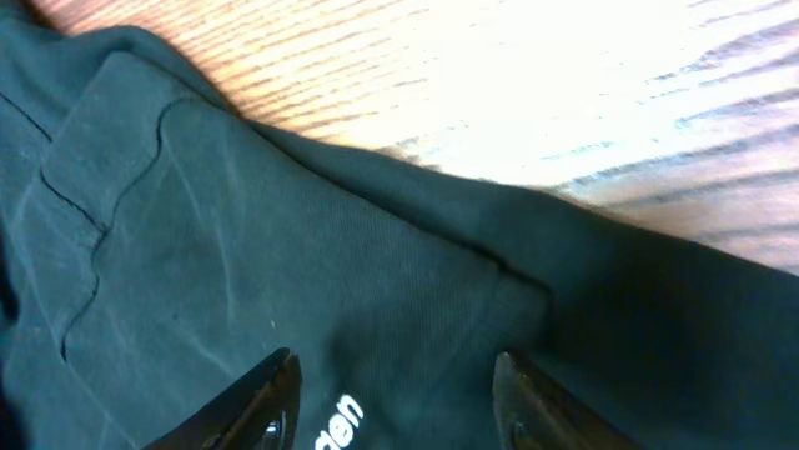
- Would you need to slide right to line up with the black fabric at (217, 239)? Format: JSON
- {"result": false}
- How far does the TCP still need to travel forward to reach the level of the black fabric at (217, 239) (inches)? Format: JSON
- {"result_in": 2.2}
